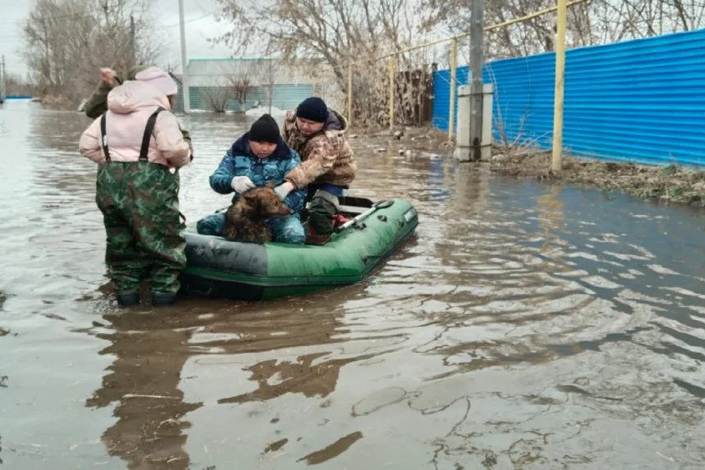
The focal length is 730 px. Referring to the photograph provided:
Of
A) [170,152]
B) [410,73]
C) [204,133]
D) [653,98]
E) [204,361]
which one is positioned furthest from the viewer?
[204,133]

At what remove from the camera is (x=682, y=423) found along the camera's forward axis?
3020mm

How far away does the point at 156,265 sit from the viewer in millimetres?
4576

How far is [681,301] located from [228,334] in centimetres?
280

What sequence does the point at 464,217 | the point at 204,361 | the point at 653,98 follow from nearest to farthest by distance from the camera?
the point at 204,361 < the point at 464,217 < the point at 653,98

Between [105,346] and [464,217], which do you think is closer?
[105,346]

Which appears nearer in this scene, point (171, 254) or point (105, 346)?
point (105, 346)

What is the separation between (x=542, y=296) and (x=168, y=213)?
244 cm

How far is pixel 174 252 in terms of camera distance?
4507 millimetres

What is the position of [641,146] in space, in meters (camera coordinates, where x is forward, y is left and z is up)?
(10.35, -3.98, 1.23)

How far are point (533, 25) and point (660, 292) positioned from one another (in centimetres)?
1323

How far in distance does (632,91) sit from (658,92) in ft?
1.79

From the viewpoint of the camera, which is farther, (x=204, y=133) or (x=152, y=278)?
(x=204, y=133)

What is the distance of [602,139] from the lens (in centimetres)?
1123

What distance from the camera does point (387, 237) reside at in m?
5.78

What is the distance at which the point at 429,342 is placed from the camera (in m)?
3.92

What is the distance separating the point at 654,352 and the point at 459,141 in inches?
384

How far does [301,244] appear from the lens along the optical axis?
507cm

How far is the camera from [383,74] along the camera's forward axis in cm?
2088

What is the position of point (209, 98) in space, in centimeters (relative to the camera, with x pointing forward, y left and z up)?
(4637, 930, 882)

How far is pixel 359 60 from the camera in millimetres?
22521

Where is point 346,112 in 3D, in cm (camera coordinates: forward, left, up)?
(2385, 20, 404)

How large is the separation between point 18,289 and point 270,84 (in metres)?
36.0
